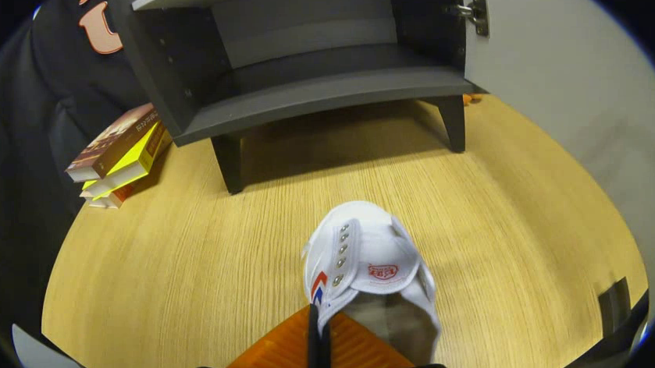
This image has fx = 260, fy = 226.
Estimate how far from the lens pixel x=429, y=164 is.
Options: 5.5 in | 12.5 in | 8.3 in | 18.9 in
12.5 in
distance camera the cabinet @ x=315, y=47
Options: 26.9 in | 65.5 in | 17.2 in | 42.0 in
17.2 in
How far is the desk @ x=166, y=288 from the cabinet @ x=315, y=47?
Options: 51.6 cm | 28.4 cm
51.6 cm
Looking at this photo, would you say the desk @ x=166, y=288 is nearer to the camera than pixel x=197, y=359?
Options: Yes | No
No
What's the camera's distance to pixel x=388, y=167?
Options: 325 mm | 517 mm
325 mm
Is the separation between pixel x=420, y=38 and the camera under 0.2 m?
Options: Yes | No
No
